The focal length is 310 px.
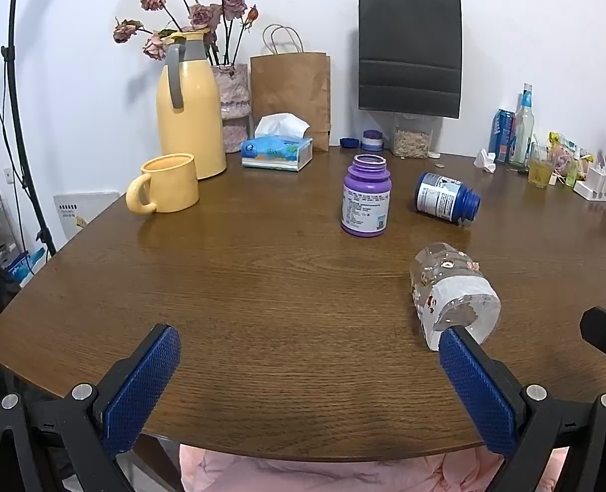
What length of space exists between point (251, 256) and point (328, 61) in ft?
2.005

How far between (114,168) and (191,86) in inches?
25.10

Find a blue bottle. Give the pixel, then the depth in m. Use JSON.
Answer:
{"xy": [448, 196], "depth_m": 0.406}

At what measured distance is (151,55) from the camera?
0.538m

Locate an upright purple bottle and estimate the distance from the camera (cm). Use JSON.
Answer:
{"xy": [365, 194], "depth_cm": 36.8}

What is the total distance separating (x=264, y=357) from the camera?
0.242m

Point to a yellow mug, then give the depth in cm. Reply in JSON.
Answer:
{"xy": [166, 183], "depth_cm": 44.5}

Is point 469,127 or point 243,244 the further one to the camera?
point 469,127

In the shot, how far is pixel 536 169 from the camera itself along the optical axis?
23.77 inches

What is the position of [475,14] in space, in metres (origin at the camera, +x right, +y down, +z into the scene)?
(0.481, -0.647, 0.569)

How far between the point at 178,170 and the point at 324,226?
24.6cm

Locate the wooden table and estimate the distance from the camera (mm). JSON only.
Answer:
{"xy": [237, 293], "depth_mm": 309}

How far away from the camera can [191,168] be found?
1.550ft

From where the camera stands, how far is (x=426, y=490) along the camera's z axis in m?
0.191

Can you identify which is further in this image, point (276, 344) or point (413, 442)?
point (276, 344)

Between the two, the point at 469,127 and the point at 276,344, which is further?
the point at 469,127

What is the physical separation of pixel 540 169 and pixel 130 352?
892mm

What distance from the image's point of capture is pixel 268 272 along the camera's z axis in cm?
34.1

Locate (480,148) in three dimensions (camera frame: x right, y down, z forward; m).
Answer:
(0.542, -0.295, 0.788)

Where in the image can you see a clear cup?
(452, 293)

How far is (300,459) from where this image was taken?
17.0 centimetres

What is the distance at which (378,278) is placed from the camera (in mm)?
330
